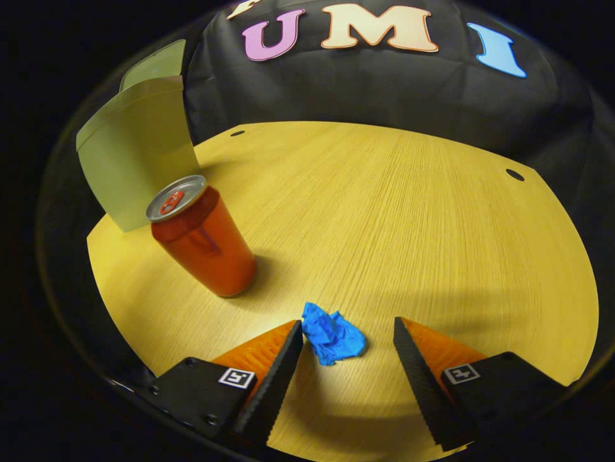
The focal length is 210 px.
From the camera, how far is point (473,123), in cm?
It's 41.5 centimeters away.
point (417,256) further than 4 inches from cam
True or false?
true
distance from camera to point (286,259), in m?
I'd estimate 0.214 meters.
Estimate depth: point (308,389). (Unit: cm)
Roughly 11.5 centimeters.
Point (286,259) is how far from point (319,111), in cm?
Looks like 68.4 centimeters.
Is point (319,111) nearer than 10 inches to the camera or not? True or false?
false
